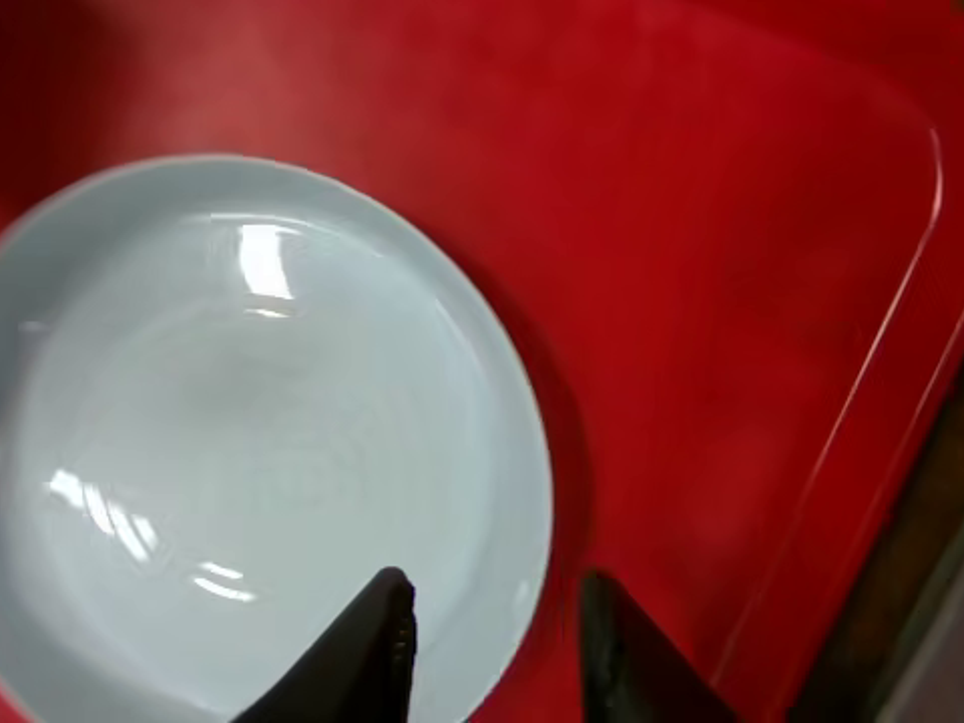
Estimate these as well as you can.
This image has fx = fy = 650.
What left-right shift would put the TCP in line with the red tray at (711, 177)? right: 0.060 metres
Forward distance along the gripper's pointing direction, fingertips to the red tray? about 0.115 metres
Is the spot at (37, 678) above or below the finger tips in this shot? below
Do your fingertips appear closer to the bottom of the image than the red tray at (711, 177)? yes
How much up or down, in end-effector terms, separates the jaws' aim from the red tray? up: 0.042 metres
